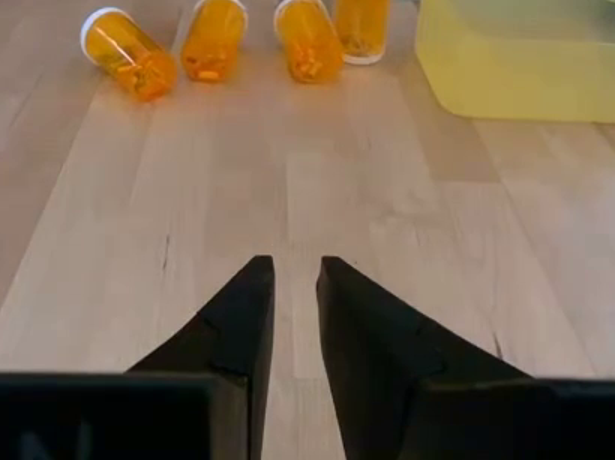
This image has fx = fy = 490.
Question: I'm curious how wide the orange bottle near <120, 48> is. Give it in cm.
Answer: 3.8 cm.

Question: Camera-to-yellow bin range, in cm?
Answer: 31.7 cm.

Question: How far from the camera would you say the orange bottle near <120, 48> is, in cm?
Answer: 34.8 cm.

